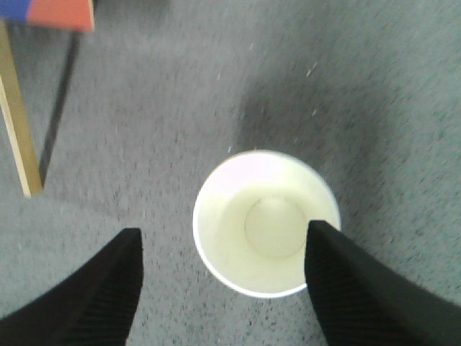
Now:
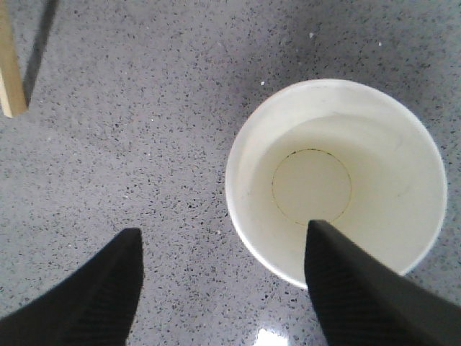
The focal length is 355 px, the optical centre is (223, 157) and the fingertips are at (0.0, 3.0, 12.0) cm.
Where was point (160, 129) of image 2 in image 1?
[152, 193]
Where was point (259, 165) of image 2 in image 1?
[224, 213]
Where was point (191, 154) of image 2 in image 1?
[179, 211]
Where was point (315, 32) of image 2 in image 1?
[265, 108]
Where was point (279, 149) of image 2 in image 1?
[244, 199]
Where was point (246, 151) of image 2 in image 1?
[209, 204]
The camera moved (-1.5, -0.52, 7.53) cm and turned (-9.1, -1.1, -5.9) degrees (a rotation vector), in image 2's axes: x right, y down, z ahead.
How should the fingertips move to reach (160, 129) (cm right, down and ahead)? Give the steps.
In image 1: (152, 193)
Lens distortion: small
Without the rotation = (152, 193) rotated by (9.1, 1.1, 5.9) degrees = (159, 129)
Parallax in x = 159 - 160 = -1 px, too small to triangulate
Estimated depth ~ 30.0 cm
Right of the camera = (x - centre x) * depth / focal length = (160 - 223) * 30.0 / 355 = -5.3 cm
Down from the camera = (y - centre y) * depth / focal length = (129 - 157) * 30.0 / 355 = -2.4 cm
From the fingertips = (right, down, depth) - fingertips = (-5.3, -2.4, 30.0) - (0.0, 3.0, 12.0) = (-5.3, -5.4, 18.0) cm
If I closed now, would that point be between the fingertips? no
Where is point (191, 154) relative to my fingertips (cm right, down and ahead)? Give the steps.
In image 1: (179, 211)
Lens distortion: small
Without the rotation = (179, 211) rotated by (9.1, 1.1, 5.9) degrees = (184, 150)
Parallax in x = 184 - 191 = -7 px, too small to triangulate
Estimated depth ~ 29.3 cm
Right of the camera = (x - centre x) * depth / focal length = (191 - 223) * 29.3 / 355 = -2.6 cm
Down from the camera = (y - centre y) * depth / focal length = (154 - 157) * 29.3 / 355 = -0.2 cm
From the fingertips = (right, down, depth) - fingertips = (-2.6, -0.2, 29.3) - (0.0, 3.0, 12.0) = (-2.6, -3.2, 17.3) cm
If I closed now, would that point be between the fingertips? no
